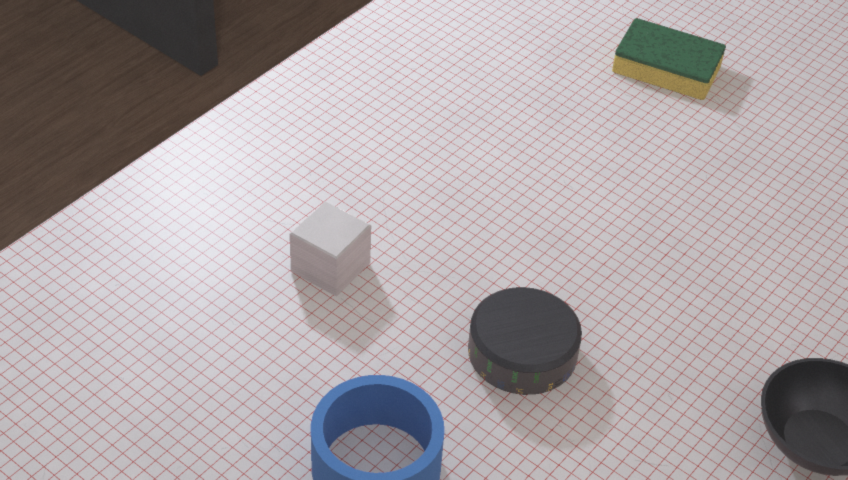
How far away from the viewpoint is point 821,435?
104.0cm

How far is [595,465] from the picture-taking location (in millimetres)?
1017

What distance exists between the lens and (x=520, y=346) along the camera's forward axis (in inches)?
41.20

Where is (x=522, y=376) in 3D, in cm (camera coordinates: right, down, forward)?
(7.3, 10.1, 103.9)

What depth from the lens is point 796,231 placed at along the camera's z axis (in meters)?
1.195

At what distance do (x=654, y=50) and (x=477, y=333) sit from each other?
40.3 cm

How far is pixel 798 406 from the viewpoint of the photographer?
1.055 m

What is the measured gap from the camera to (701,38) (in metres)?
1.334

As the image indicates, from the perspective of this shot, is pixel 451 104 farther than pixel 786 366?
Yes

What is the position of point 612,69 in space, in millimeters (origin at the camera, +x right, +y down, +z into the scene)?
(179, -162, 1331)

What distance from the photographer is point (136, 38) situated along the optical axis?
2478 mm

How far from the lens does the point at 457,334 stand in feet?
3.602

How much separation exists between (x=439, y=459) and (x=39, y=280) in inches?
14.52

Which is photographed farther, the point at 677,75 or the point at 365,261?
the point at 677,75

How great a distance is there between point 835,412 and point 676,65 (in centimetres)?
39.1

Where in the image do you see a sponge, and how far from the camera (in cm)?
[668,58], 131.0 cm

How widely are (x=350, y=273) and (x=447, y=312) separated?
0.275 ft

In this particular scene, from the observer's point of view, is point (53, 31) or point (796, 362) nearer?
point (796, 362)
